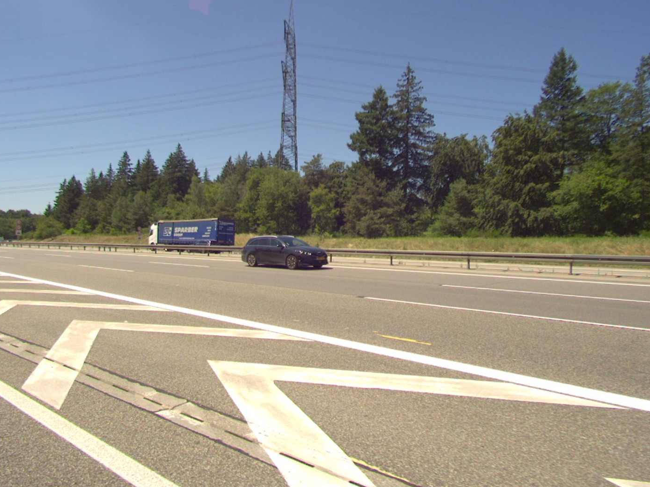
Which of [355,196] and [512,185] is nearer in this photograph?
[512,185]

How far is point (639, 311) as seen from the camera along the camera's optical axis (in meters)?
9.42

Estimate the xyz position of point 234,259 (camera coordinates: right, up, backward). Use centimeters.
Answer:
(-440, -76, -2238)

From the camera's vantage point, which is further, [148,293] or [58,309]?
[148,293]

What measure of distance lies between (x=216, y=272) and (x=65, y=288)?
26.7 feet

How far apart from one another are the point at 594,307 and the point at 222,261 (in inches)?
671

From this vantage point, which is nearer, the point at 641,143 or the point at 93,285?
the point at 93,285

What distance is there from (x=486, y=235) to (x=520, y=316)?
56.9m

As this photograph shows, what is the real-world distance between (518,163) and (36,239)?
69557 mm

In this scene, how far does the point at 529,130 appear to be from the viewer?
2456 inches

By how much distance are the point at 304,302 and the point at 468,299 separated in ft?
12.9

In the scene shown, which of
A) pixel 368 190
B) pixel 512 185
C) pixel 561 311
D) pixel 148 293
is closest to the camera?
pixel 561 311

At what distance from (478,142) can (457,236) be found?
66.7 feet

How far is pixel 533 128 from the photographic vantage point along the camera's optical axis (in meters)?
64.9

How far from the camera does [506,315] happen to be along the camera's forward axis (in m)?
8.86

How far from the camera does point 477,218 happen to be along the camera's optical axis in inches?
2582

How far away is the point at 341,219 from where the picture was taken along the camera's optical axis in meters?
77.9

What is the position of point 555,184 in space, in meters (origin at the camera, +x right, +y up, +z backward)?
(29.70, 7.41, -61.61)

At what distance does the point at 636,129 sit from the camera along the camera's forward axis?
5200 centimetres

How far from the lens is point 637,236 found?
164 ft

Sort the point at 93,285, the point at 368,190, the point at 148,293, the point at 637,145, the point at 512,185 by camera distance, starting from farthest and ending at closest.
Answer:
the point at 368,190
the point at 512,185
the point at 637,145
the point at 93,285
the point at 148,293

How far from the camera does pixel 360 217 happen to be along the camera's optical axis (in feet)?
247

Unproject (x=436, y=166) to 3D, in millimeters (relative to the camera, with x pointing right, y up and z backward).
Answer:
(18328, 12294, -77201)
